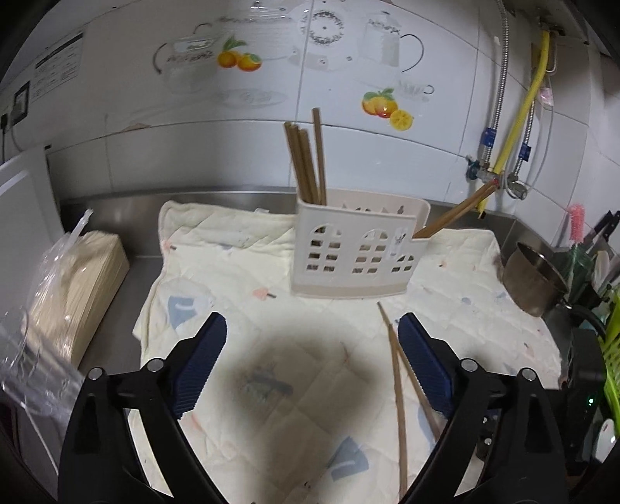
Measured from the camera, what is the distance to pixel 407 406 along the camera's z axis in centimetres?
20.8

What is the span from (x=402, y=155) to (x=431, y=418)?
404mm

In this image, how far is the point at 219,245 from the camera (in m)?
0.359

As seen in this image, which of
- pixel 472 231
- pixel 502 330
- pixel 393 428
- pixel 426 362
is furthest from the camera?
pixel 472 231

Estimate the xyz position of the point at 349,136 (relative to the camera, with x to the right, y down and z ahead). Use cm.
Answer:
(5.9, -18.2, 34.8)

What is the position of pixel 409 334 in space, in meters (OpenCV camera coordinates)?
(0.045, 0.039, 0.099)

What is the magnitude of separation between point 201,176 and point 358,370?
358mm

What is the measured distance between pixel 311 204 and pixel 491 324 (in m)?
0.368

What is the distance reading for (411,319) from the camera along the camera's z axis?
0.102 m

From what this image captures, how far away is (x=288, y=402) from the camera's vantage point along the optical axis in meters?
0.207

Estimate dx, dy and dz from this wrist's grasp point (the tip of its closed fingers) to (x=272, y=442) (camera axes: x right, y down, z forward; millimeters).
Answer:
(-37, 145, 37)

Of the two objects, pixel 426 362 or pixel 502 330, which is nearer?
pixel 426 362

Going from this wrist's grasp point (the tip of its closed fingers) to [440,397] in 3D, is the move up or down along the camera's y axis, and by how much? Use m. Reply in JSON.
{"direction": "down", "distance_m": 0.017}

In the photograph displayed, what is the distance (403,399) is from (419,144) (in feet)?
1.320

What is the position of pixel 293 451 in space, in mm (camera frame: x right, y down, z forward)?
(-17, 187, 163)

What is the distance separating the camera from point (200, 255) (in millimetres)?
346

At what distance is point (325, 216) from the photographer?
26.6 centimetres

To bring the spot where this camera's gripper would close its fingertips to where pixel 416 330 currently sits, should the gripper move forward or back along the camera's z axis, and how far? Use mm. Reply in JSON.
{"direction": "back", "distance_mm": 37}

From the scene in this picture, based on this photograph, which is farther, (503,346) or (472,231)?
(472,231)

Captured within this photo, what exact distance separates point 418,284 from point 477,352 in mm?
163

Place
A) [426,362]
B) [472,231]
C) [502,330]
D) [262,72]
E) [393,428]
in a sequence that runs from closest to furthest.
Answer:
[426,362] < [393,428] < [262,72] < [502,330] < [472,231]

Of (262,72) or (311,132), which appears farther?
(311,132)

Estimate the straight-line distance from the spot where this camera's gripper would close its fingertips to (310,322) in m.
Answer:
0.180

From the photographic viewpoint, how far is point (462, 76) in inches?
11.46

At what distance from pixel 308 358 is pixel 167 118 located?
39.0cm

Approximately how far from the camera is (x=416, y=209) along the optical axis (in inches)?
13.32

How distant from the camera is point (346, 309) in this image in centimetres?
32.8
